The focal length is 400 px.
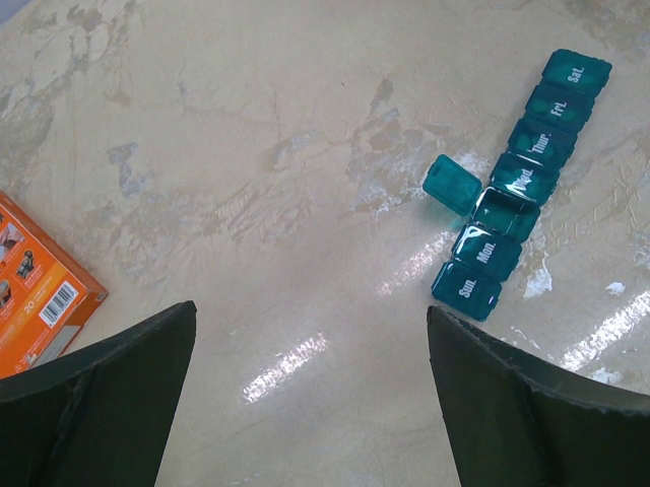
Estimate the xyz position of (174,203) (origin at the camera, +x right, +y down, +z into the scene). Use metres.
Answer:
(-0.136, -0.038, 0.342)

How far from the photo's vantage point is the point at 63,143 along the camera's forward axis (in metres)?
0.383

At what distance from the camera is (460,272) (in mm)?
259

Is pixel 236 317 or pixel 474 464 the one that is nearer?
pixel 474 464

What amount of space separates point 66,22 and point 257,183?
0.303 m

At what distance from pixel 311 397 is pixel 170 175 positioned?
0.225 meters

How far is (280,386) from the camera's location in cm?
29.0

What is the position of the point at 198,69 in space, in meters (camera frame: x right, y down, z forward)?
(-0.125, -0.167, 0.369)

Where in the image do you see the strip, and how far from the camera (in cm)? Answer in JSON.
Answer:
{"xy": [518, 183], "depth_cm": 26.3}

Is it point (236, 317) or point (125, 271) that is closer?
point (236, 317)

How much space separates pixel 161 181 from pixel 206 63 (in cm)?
12.0

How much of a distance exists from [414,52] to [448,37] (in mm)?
30

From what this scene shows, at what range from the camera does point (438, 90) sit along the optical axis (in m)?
0.315

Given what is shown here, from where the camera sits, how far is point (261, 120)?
1.124ft

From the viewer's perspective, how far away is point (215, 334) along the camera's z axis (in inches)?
12.15

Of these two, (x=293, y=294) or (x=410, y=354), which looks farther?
(x=293, y=294)

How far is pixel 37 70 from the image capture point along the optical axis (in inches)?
16.24

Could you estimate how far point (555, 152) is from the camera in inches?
10.33
